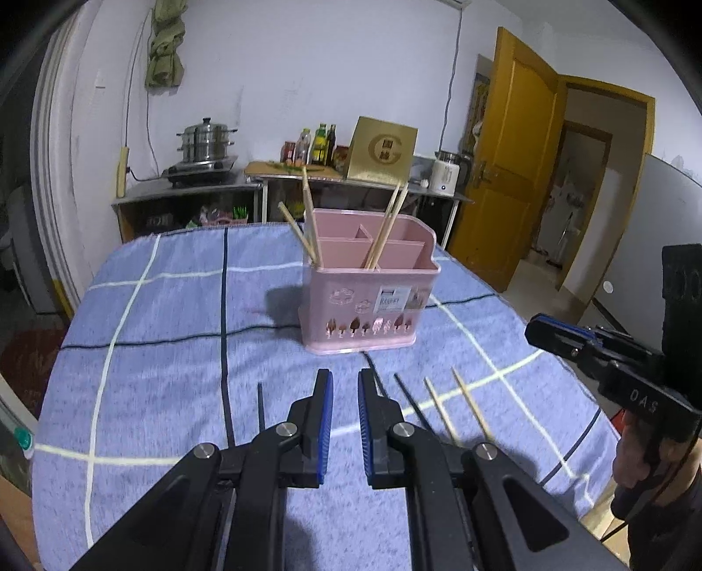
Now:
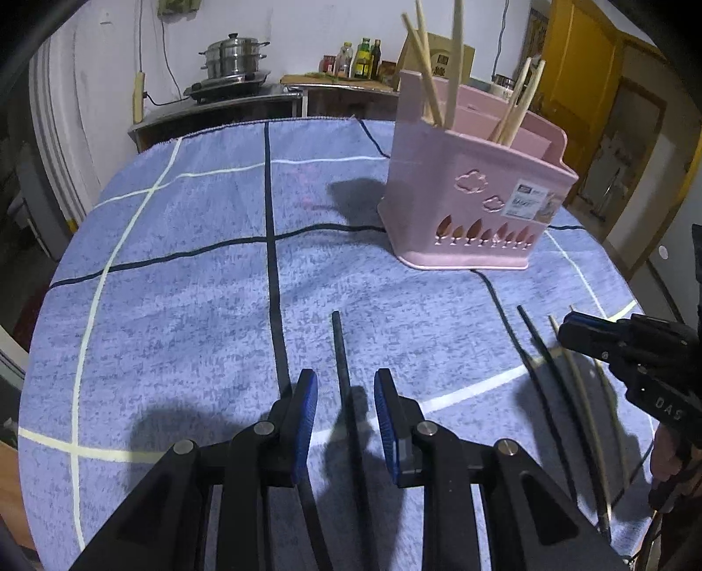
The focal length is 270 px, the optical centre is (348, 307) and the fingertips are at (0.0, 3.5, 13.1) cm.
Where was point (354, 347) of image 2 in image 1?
[269, 403]
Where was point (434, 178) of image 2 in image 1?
[318, 296]
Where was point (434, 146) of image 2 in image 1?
[313, 279]
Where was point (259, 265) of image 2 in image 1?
[215, 353]
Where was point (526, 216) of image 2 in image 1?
[397, 308]
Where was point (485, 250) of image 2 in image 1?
[369, 336]
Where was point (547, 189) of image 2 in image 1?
[409, 287]
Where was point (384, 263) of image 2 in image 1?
[293, 352]
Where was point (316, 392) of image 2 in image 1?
[245, 428]
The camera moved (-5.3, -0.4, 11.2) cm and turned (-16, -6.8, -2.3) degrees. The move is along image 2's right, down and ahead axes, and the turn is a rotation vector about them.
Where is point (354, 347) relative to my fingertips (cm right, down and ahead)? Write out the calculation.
In image 1: (269, 403)
Lens distortion: too large to triangulate
Estimated depth ≈ 15.6 cm
Right of the camera = (x − centre x) × depth / focal length = (354 − 348) × 15.6 / 270 = 0.3 cm
Down from the camera = (y − centre y) × depth / focal length = (347 − 307) × 15.6 / 270 = 2.3 cm
From the fingertips = (right, down, depth) − fingertips = (0.3, 2.3, 15.6) − (0.0, 3.5, 13.1) = (0.3, -1.2, 2.5) cm
Between the fingers? no
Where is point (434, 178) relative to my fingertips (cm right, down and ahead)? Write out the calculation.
In image 1: (318, 296)
Lens distortion: too large to triangulate
Estimated depth ≈ 15.1 cm
Right of the camera ≈ 5.5 cm
Down from the camera ≈ -8.1 cm
From the fingertips = (right, down, depth) − fingertips = (5.5, -8.1, 15.1) − (0.0, 3.5, 13.1) = (5.5, -11.6, 2.0) cm
Between the fingers? no
